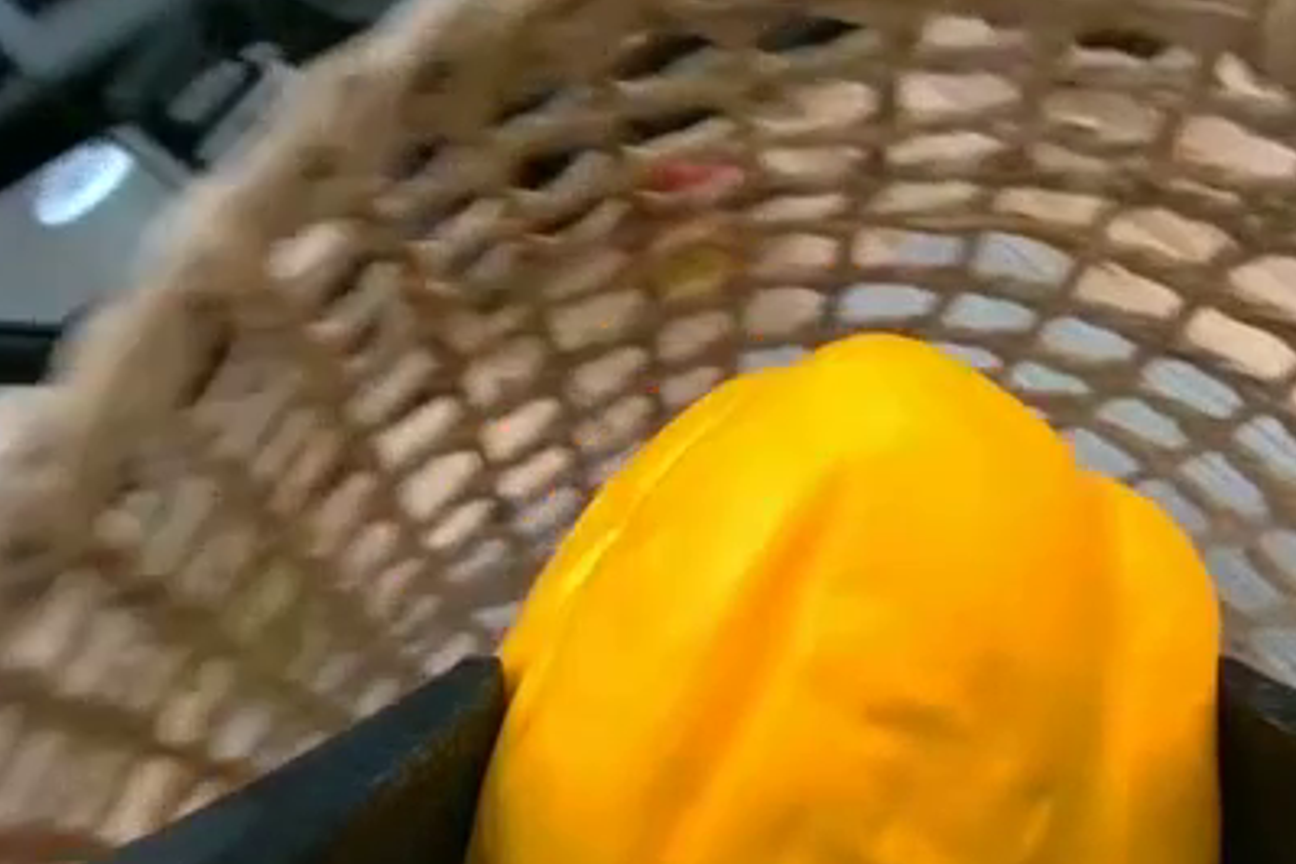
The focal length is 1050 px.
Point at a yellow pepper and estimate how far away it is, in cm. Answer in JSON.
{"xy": [846, 855], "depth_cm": 8.2}
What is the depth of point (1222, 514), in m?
0.27
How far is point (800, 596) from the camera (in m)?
0.09
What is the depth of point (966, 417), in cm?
9.4
